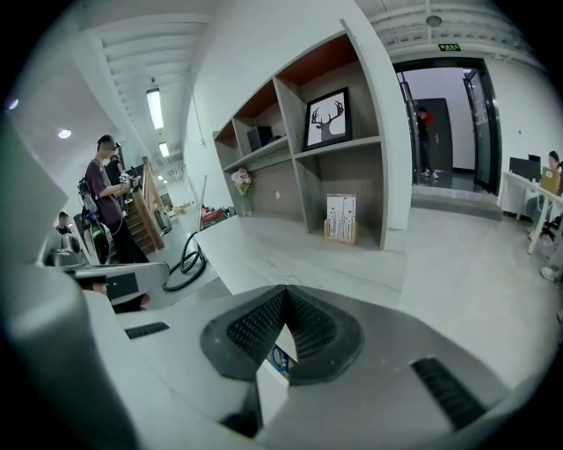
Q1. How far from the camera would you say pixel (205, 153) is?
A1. About 1567 mm.

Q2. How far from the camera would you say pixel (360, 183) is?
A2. About 399 mm.

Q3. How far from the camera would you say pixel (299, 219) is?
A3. About 628 mm.

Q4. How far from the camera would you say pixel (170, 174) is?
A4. About 3339 mm.

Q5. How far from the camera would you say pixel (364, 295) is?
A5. About 214 mm.

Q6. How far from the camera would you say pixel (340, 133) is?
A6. About 299 mm.

